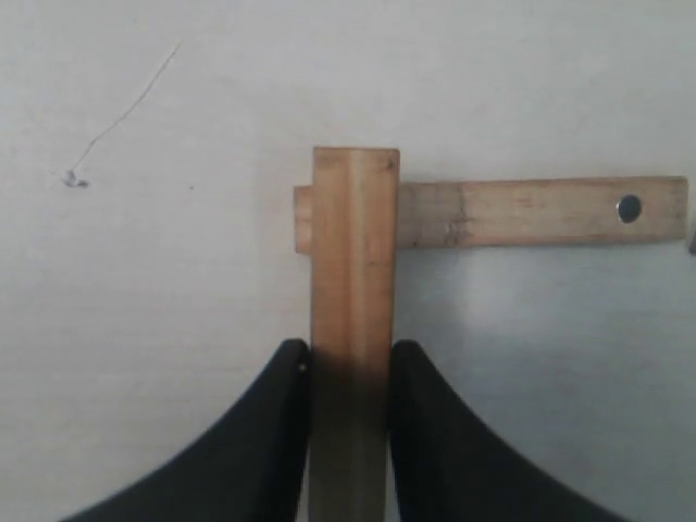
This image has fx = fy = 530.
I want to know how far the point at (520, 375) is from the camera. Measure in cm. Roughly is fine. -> Roughly 16cm.
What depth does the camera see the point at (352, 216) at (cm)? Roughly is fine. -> That's 10cm.
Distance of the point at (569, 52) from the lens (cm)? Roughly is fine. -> Maybe 15cm.
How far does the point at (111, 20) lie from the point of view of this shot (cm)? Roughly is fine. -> That's 13cm.
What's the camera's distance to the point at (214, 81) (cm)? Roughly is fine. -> Roughly 14cm.
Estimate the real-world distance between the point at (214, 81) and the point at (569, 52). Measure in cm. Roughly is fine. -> ~10cm
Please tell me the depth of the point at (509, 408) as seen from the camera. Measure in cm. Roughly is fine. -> Depth: 16cm.
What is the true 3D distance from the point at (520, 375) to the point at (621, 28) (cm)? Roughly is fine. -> They're about 10cm apart.
